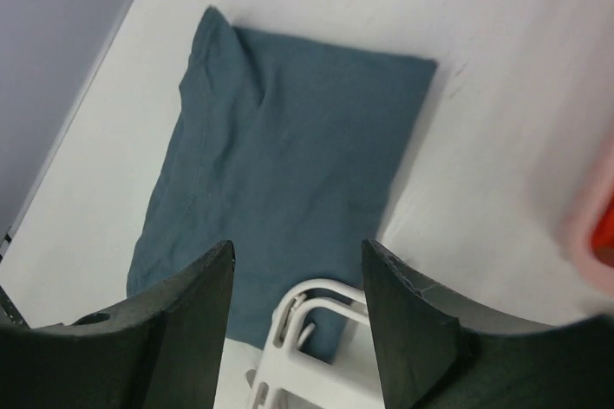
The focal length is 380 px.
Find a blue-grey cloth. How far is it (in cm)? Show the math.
Position in the image: (300, 107)
Endpoints: (228, 335), (318, 43)
Size in the image = sqrt((318 - 228)**2 + (335 - 43)**2) = 306 px
Physical size ~ 23.8 cm
Distance from the camera = focal length * physical size / size in the image = 380 * 23.8 / 306 = 29.6 cm
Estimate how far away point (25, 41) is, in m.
0.403
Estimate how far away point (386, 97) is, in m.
0.248
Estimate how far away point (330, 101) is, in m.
0.261
